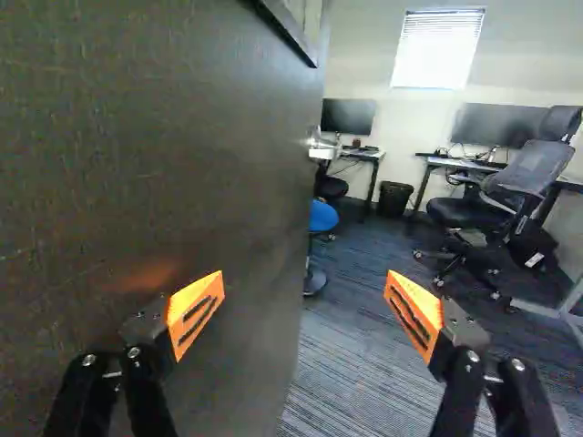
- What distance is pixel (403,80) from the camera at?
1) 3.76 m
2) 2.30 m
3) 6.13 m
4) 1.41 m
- 2
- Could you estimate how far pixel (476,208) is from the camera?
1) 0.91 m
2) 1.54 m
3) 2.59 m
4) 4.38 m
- 2
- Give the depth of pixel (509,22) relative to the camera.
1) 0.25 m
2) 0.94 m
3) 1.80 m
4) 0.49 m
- 3
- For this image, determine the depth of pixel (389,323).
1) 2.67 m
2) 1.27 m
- 2
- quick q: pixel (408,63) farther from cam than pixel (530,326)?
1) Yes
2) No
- 1
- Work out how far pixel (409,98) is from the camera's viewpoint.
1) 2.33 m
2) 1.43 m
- 1
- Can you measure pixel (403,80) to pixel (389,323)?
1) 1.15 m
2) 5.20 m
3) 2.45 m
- 3
